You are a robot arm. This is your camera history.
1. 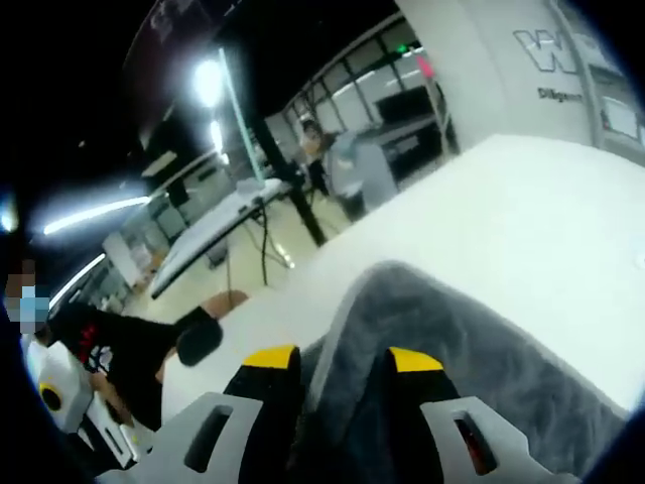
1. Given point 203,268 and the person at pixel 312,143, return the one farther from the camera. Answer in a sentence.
The more distant is point 203,268.
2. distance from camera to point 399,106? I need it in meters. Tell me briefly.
Looks like 2.40 m.
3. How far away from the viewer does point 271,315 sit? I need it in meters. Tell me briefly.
0.26 m.
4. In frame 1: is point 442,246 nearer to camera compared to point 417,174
Yes.
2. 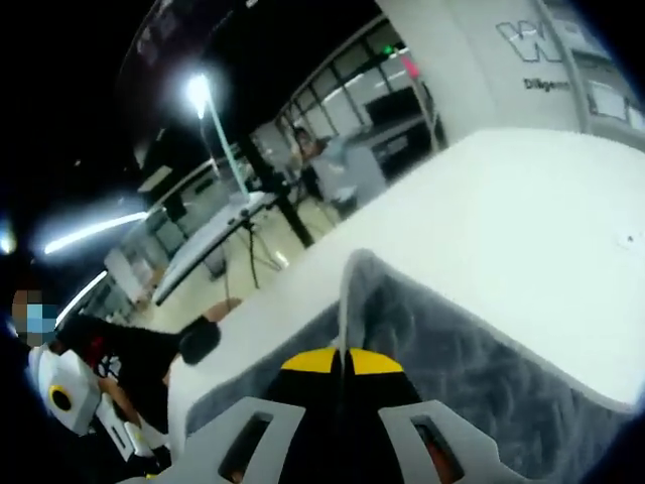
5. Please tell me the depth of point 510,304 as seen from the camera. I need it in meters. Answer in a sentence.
Its depth is about 0.13 m.
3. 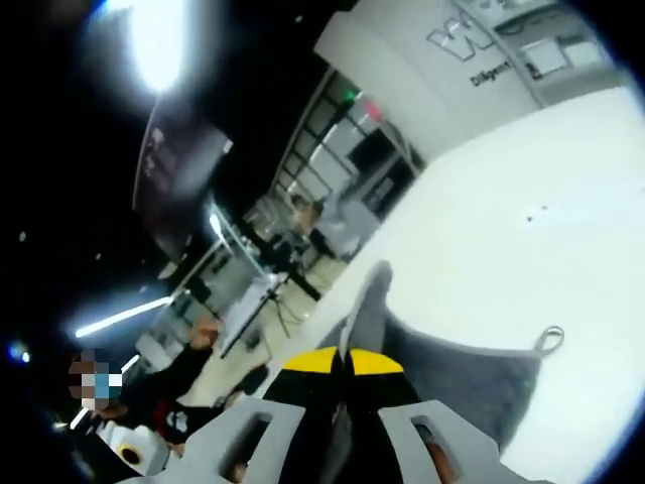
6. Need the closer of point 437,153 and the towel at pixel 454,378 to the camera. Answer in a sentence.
That's the towel at pixel 454,378.
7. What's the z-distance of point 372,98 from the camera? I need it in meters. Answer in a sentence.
I'd estimate 2.03 m.
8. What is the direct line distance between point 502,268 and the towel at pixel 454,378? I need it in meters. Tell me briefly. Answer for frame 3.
Close to 0.15 m.
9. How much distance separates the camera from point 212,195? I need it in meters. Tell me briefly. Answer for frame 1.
3.77 m.
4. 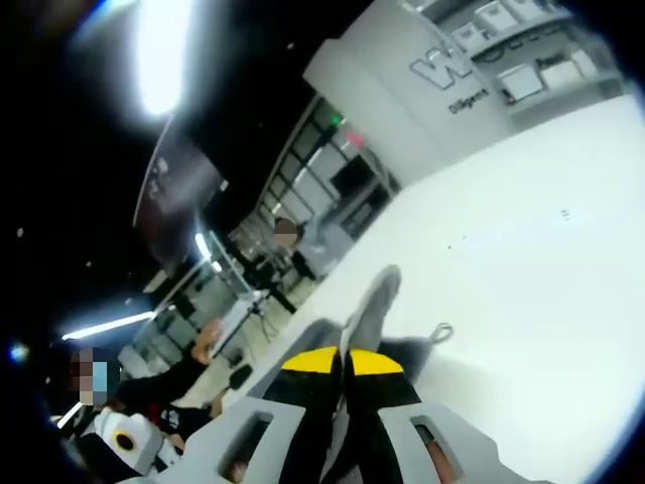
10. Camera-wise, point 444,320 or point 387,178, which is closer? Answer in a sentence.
That's point 444,320.
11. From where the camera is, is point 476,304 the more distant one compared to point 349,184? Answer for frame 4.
No.
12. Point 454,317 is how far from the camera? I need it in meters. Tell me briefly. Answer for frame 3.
Roughly 0.22 m from the viewpoint.
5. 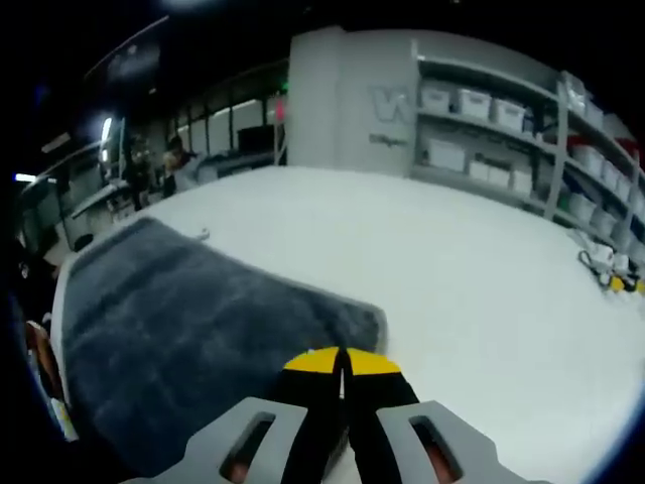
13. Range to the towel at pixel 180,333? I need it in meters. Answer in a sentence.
The depth is 0.16 m.
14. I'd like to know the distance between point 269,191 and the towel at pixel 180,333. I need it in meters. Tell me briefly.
Somewhere around 0.54 m.
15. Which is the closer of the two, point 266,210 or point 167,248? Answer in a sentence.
It looks like point 167,248 is nearer.
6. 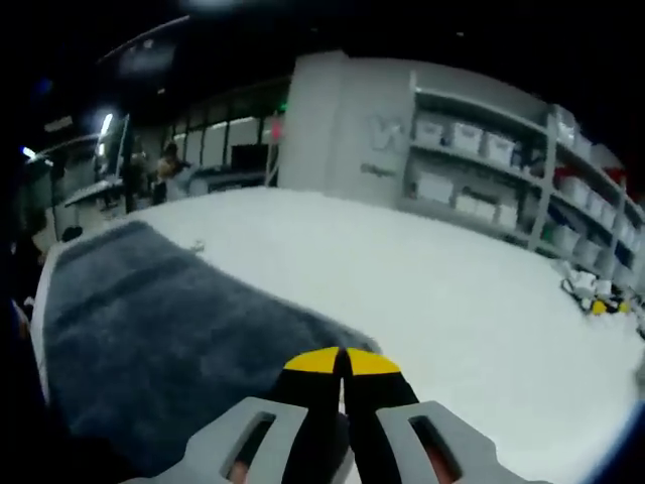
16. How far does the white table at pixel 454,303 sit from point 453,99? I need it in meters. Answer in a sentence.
I'd say 2.06 m.
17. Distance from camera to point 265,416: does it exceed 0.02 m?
Yes.
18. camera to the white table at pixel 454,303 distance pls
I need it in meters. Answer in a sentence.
The depth is 0.29 m.
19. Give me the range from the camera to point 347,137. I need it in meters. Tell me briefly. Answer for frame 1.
Around 1.98 m.
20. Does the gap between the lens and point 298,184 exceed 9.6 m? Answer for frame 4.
No.
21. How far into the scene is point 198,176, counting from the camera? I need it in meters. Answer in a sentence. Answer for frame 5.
Its depth is about 1.96 m.
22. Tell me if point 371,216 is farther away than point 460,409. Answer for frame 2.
Yes.
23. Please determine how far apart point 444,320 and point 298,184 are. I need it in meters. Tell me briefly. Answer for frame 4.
About 4.71 m, straight-line.
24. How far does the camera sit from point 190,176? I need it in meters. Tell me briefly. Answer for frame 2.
Somewhere near 3.57 m.
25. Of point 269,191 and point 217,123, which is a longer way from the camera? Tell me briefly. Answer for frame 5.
Probably point 217,123.
